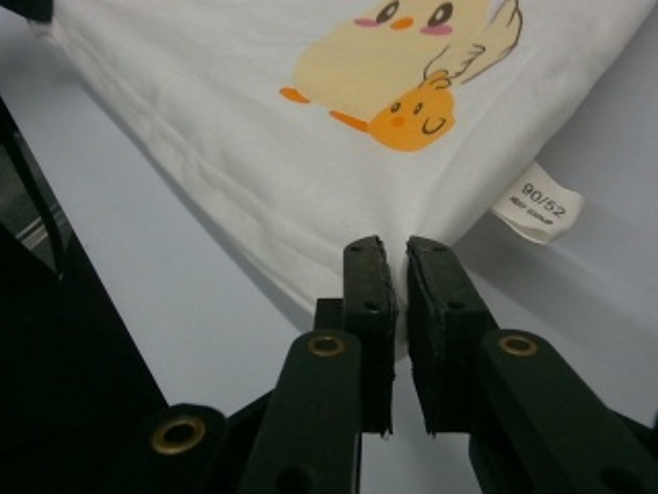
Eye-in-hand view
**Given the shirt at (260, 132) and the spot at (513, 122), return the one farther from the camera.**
shirt at (260, 132)

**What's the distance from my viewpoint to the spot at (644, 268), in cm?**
12.8

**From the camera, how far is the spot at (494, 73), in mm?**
151

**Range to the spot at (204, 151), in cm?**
18.2

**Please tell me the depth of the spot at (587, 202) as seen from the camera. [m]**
0.144

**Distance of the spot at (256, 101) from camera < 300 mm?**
Yes

